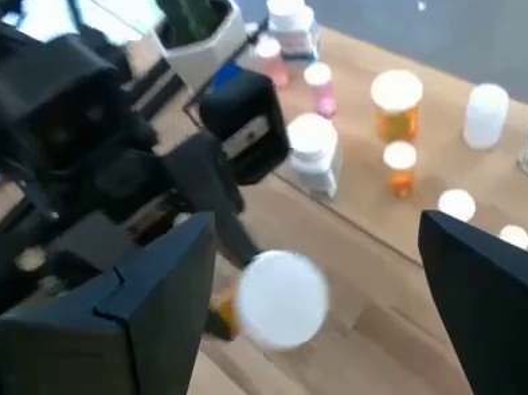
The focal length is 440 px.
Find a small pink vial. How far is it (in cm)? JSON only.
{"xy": [266, 59], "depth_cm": 47.4}
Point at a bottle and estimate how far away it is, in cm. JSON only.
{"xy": [315, 140], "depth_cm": 37.0}
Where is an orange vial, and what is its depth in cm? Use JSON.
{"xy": [401, 153], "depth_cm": 36.7}
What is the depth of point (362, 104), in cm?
47.7
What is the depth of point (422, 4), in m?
1.900
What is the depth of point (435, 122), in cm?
44.3
